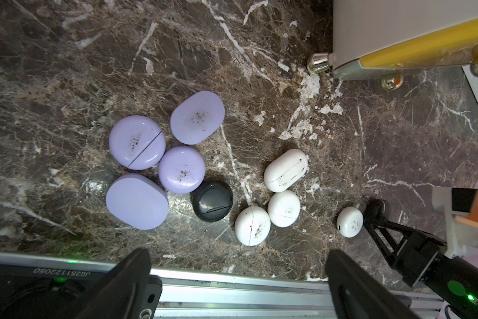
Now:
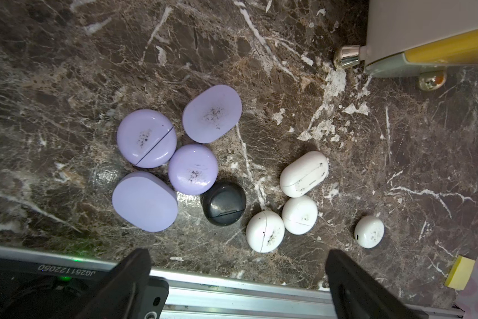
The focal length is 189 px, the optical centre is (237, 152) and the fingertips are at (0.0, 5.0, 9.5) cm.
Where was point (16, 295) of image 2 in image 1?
[14, 297]
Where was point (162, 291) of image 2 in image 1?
[156, 289]
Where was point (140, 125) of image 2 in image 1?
[131, 130]
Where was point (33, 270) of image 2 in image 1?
[29, 273]
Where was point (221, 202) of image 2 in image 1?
[209, 199]
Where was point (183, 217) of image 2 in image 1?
[174, 215]
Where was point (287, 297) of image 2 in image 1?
[277, 289]
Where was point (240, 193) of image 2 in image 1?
[227, 190]
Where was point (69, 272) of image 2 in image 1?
[64, 274]
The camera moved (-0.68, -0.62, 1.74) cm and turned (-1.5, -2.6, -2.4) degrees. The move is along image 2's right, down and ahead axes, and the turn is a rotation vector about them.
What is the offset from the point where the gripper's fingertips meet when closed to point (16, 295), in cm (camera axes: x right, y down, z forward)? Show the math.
Match in image 1: (14, 297)
Lens distortion: small
Corrected for the turn = (14, 297) rotated by (1.5, 2.6, 2.4) degrees = (32, 274)
Shift in y = 274 - 295 = -21 px
Pixels from centre = 274 - 152 = 122 px
Depth = (focal length * move down - pixels from centre * move ahead) / shift = (189 * (-0.62) - 122 * 1.74) / (-21) = (-117.18 - 212.28) / (-21) = -329.46 / (-21) = 15.7 cm
Right of the camera ≈ -18.5 cm
Down from the camera ≈ 11.3 cm
From the fingertips = (right, down, depth) - fingertips = (-18.5, 11.3, 15.7) - (0.0, 5.0, 9.5) = (-18.5, 6.3, 6.2) cm
Would closing now pinch that exact spot? no
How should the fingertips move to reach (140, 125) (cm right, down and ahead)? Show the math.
Match in image 1: (131, 130)
Lens distortion: small
Corrected for the turn = (131, 130) rotated by (1.5, 2.6, 2.4) degrees = (143, 121)
Shift in y = 121 - 125 = -4 px, too small to triangulate
Depth by eye ≈ 16.0 cm
Right of the camera ≈ -8.2 cm
Down from the camera ≈ -2.1 cm
From the fingertips = (right, down, depth) - fingertips = (-8.2, -2.1, 16.0) - (0.0, 5.0, 9.5) = (-8.2, -7.1, 6.5) cm
Would closing now pinch that exact spot? no
